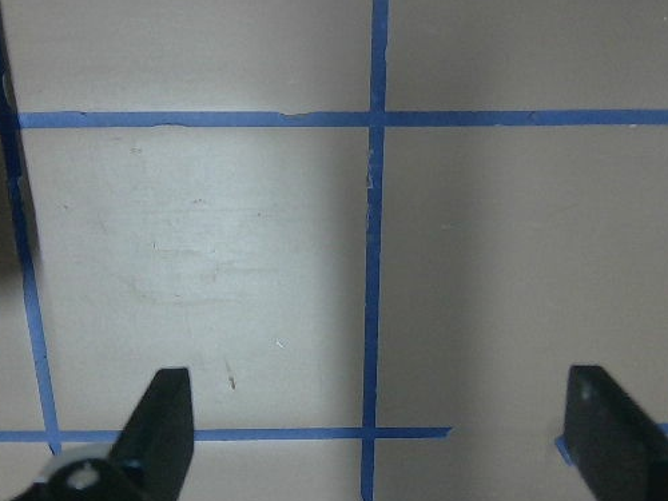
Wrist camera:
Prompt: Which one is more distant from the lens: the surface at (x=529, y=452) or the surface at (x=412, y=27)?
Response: The surface at (x=529, y=452).

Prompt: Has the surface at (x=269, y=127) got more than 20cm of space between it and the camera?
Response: Yep.

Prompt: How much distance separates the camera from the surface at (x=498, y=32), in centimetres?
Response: 38.1cm.

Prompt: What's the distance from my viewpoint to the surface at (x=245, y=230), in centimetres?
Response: 42.1cm.

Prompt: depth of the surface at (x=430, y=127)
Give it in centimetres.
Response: 40.0cm.

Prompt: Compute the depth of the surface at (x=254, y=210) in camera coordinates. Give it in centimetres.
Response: 41.7cm.

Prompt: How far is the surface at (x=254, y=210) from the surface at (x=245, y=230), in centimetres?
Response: 1.6cm.

